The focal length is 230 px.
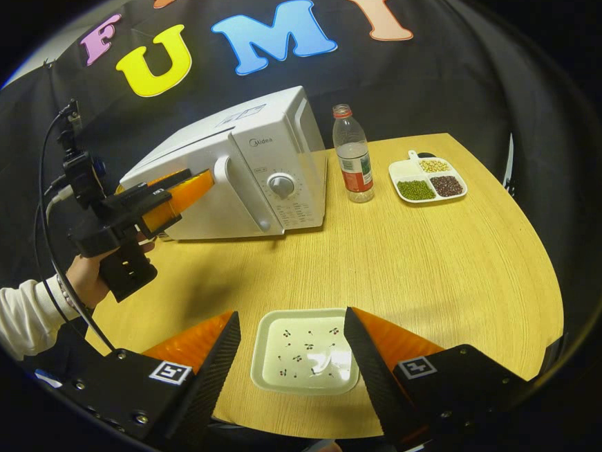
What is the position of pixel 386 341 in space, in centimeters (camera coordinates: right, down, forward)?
(4.8, 7.1, 9.9)

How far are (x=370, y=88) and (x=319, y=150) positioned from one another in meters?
0.34

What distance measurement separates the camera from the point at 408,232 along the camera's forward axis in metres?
0.37

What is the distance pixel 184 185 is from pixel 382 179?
1.392 feet

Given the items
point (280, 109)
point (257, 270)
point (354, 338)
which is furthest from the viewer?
point (257, 270)

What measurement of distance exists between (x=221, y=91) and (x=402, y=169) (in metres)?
0.62

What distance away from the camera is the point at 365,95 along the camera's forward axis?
0.56m

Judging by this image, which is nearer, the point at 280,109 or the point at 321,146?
the point at 280,109

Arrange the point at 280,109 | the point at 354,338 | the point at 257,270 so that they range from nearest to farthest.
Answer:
the point at 354,338 < the point at 280,109 < the point at 257,270

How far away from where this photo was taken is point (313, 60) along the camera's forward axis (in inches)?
18.99

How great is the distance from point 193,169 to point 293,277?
10.76 inches

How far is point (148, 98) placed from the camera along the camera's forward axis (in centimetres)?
54.1

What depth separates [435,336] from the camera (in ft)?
0.74

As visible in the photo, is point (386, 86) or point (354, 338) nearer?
point (354, 338)

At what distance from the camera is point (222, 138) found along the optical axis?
11.34 inches

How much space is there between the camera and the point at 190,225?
0.46 meters

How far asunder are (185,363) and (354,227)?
1.249 feet

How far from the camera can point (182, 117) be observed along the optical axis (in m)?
0.63

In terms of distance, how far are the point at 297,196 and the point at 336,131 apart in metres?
0.15

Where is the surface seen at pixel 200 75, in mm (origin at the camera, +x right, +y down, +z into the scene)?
(-323, -569, 513)

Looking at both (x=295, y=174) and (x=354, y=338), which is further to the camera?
(x=295, y=174)

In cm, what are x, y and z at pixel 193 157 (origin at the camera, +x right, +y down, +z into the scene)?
(-17.4, -12.7, 31.6)

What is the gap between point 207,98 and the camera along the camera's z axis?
0.59m
